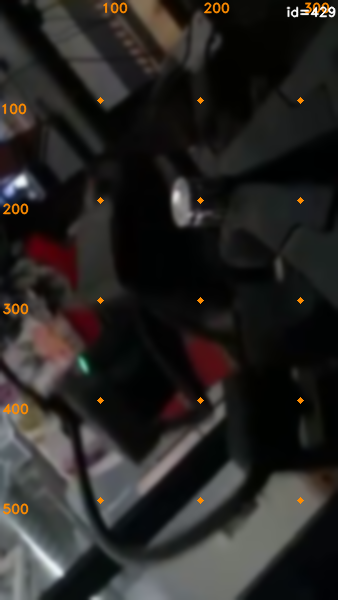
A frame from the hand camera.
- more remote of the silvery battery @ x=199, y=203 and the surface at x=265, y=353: The surface at x=265, y=353.
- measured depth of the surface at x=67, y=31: 3.03 meters.
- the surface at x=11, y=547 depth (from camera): 4.42 meters.
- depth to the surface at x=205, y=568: 4.61 meters.
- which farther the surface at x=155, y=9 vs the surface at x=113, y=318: The surface at x=155, y=9.
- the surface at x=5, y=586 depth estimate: 4.04 meters.
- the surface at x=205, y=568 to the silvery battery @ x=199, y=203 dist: 5.08 meters.
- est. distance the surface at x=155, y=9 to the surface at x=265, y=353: 0.69 meters.
